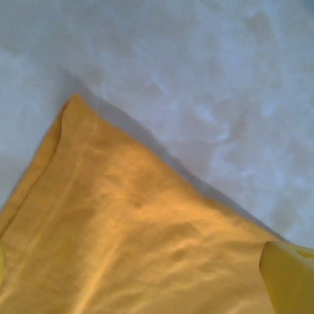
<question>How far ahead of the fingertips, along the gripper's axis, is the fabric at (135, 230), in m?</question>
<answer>0.09 m</answer>
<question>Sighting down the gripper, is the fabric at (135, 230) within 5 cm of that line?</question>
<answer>No</answer>
